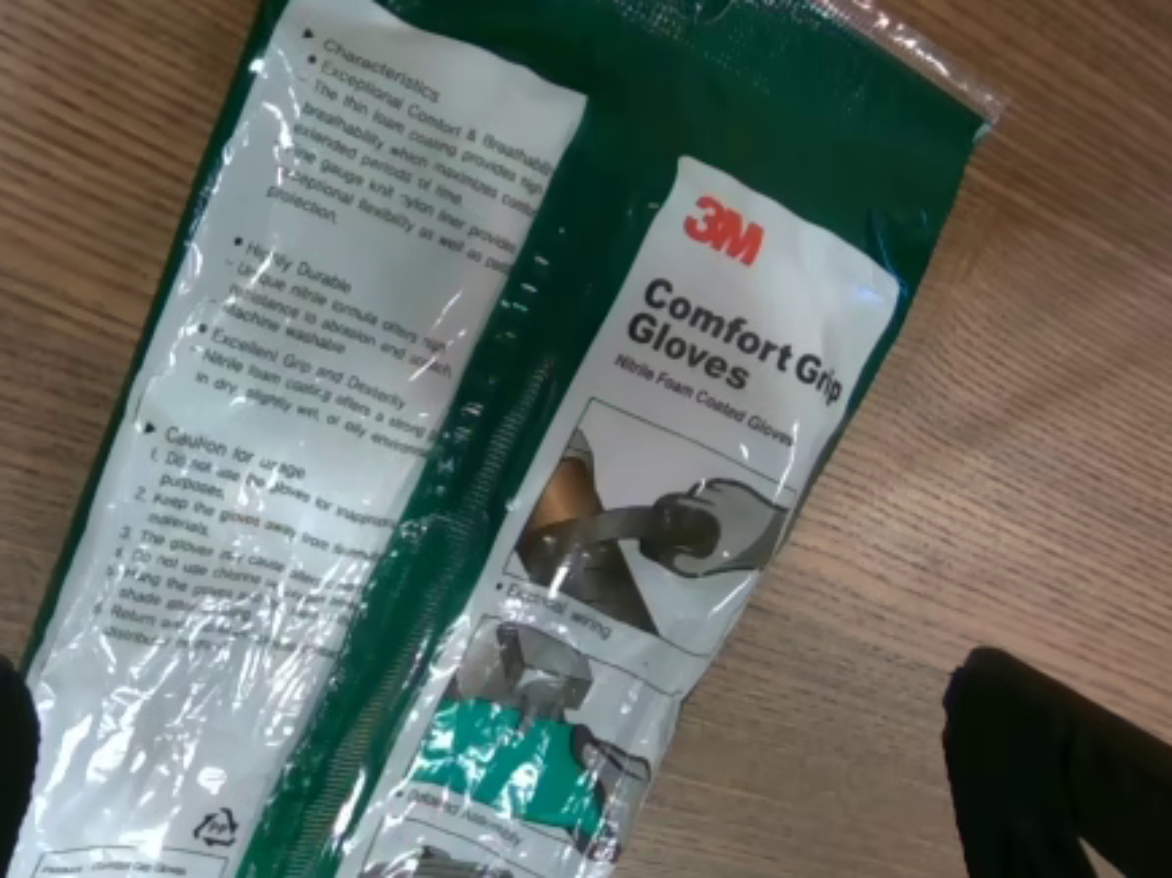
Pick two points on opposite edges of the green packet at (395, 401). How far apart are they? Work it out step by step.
Real size ≈ 12.8 cm
Edge pixels: (151, 312), (782, 543)
Apparent size = √((782 − 151)² + (543 − 312)²) = 672 px
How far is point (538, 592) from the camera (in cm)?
16.9
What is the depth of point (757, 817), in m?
0.21
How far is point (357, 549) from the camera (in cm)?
15.8
